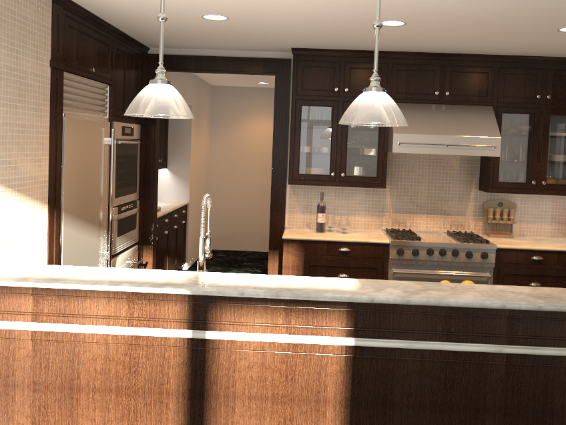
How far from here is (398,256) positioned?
512cm

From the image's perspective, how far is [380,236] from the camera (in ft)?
17.6

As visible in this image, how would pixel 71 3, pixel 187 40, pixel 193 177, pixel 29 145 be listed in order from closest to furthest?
1. pixel 29 145
2. pixel 71 3
3. pixel 187 40
4. pixel 193 177

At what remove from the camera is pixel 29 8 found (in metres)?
3.29

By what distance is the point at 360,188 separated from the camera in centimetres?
572

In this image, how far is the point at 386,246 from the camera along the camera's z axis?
5.17m

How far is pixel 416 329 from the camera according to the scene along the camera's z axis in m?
2.49

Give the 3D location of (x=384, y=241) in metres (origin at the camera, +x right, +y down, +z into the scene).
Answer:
(0.89, 0.25, 5.15)

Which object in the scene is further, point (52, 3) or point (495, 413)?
point (52, 3)

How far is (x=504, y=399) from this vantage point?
8.22 feet

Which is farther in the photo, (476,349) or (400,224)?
(400,224)

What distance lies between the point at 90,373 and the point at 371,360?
1.20 m

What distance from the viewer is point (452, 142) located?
5.05 meters

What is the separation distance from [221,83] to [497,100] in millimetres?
4600

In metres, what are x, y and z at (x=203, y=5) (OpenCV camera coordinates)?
(-0.52, -1.35, 3.77)

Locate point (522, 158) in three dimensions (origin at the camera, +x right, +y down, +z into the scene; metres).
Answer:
(2.19, -0.50, 5.33)

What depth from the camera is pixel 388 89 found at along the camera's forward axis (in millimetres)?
5314

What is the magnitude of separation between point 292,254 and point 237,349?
8.89 ft

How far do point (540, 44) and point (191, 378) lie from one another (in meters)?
3.82

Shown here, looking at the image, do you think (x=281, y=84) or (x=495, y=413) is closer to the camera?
(x=495, y=413)

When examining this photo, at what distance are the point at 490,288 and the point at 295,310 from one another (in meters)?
0.90

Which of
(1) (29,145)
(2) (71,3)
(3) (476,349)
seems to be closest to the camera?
(3) (476,349)

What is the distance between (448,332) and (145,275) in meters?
1.34
